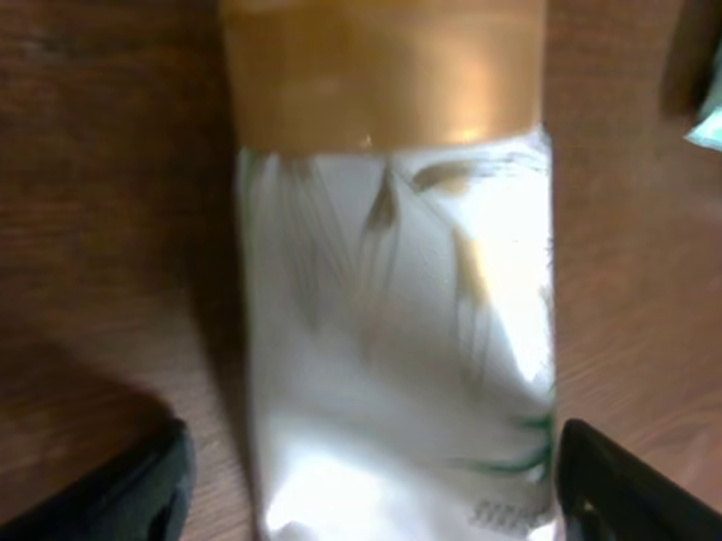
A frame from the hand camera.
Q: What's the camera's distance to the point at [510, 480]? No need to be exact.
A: ~8cm.
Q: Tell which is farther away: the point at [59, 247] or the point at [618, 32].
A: The point at [618, 32].
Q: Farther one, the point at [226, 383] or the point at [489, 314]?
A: The point at [226, 383].
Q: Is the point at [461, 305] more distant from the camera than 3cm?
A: Yes.
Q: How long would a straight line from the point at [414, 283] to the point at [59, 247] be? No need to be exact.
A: ~6cm.
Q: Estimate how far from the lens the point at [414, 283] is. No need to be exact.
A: ~7cm.
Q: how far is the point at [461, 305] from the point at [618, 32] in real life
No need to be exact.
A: ~14cm.
